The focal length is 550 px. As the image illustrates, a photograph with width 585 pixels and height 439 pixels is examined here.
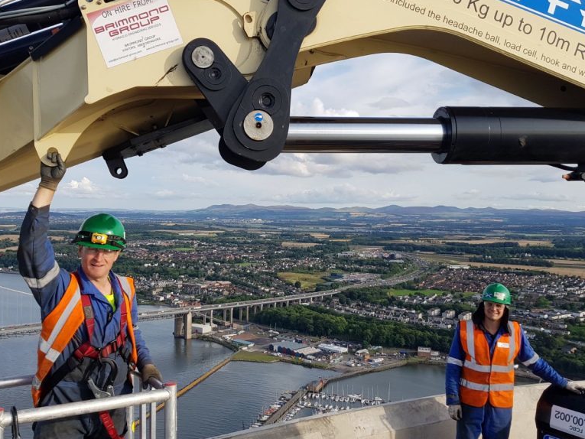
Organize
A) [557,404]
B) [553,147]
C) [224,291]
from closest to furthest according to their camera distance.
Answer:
[553,147]
[557,404]
[224,291]

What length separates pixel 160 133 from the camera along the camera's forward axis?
203 cm

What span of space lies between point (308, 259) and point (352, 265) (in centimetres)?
457

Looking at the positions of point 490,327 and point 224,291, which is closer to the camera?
point 490,327

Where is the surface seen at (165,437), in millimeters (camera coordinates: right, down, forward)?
(-406, 696, 1750)

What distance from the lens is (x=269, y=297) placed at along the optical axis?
31.1 metres

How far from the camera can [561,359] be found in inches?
487

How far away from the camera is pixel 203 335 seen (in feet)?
82.8

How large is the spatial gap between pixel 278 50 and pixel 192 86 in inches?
11.4

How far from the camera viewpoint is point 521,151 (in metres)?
2.02

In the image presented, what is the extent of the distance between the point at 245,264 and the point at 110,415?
40.2m

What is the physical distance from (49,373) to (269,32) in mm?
1460

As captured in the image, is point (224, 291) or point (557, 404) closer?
point (557, 404)

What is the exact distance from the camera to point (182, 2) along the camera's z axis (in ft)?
5.51

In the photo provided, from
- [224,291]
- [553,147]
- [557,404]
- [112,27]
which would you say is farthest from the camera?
[224,291]

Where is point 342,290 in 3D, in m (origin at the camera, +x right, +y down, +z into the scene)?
(3.10, 4.34, 33.44)

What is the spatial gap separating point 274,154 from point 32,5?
976 millimetres

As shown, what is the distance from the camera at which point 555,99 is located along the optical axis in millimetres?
2098

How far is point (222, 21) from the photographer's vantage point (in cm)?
170

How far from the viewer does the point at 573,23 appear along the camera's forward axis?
72.8 inches

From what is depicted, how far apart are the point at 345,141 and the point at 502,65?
0.73 meters

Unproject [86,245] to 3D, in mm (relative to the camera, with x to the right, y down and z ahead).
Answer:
(-803, 100, 2132)
